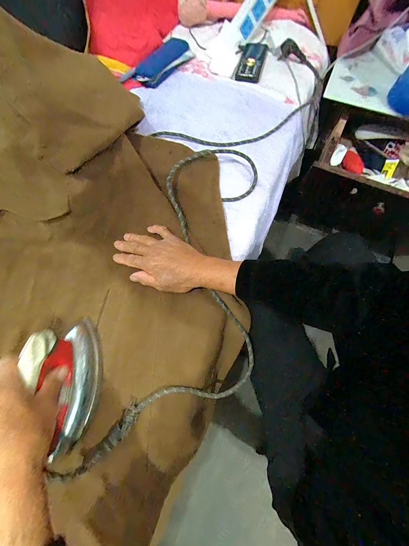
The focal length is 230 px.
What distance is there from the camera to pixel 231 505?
0.68 m

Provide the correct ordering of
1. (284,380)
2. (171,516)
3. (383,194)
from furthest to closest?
1. (171,516)
2. (383,194)
3. (284,380)

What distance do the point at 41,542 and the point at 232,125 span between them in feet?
2.11

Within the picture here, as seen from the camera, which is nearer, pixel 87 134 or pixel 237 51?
pixel 87 134

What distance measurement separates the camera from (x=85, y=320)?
14.42 inches

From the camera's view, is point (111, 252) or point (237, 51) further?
point (237, 51)

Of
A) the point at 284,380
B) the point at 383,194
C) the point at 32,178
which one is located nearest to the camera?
the point at 32,178

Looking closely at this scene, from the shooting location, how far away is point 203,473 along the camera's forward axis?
2.324 feet

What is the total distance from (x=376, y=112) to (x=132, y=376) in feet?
2.64

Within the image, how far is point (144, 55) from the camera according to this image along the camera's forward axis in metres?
0.55

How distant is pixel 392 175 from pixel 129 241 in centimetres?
67.6

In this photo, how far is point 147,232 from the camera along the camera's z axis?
42.2cm

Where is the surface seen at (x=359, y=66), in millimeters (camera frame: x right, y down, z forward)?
(385, -513, 570)

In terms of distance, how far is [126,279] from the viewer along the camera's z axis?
1.276 ft

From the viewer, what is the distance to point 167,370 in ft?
1.16

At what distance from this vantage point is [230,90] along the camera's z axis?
528 mm

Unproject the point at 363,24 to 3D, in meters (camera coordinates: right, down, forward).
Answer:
(0.368, -0.572, 0.527)

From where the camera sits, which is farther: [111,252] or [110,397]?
[111,252]

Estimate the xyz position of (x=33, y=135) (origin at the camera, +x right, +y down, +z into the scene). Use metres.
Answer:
(-0.235, -0.188, 0.314)

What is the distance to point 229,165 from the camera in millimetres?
469

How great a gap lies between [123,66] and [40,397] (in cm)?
65.8

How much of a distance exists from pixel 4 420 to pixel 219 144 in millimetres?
530

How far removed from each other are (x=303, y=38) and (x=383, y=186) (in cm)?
40.9
